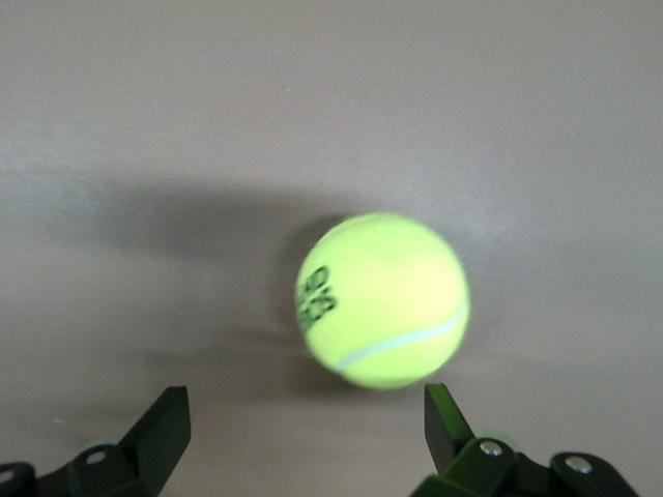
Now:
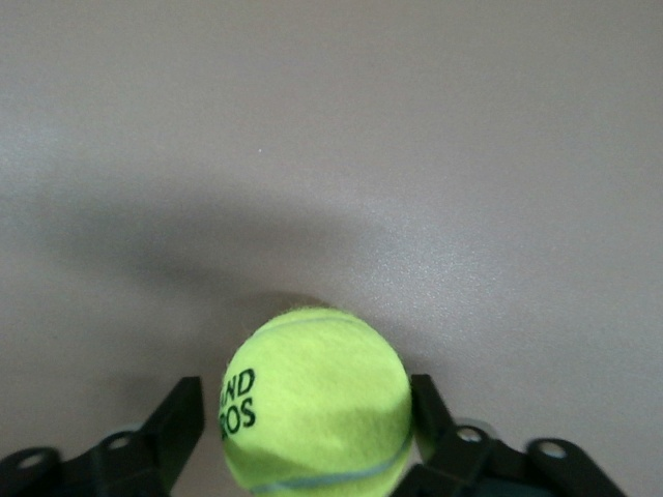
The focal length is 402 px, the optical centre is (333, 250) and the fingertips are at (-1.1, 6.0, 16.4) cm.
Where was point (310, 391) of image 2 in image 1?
[378, 271]
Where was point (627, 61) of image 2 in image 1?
out of view
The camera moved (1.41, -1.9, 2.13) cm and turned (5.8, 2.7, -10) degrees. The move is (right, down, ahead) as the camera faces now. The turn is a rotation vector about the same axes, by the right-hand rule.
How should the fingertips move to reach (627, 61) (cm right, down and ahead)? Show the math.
Match in image 1: out of view, so can't triangulate
Depth by eye ≈ 18.7 cm
Right of the camera ≈ 13.8 cm
Down from the camera ≈ -8.9 cm
Offset = (right, down, depth) - fingertips = (13.8, -8.9, 18.7) - (-1.1, 6.0, 16.4) = (14.9, -14.9, 2.3) cm
Between the fingers? no
